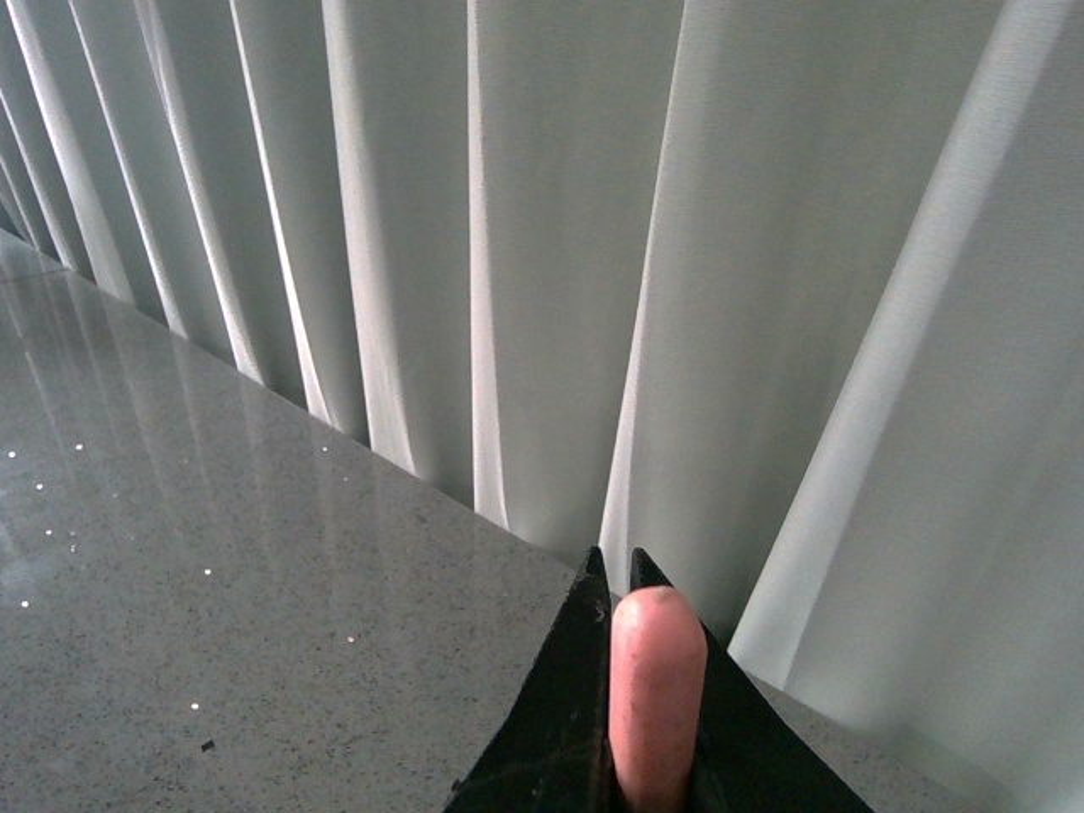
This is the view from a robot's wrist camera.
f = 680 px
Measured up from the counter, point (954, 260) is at thirty-two centimetres.
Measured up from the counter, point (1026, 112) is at thirty-seven centimetres.
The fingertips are thirty-three centimetres off the counter.
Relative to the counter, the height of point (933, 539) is sixteen centimetres.
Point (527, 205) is twenty-nine centimetres above the counter.
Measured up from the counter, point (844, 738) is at zero centimetres.
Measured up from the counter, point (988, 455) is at twenty-two centimetres.
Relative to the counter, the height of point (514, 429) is eleven centimetres.
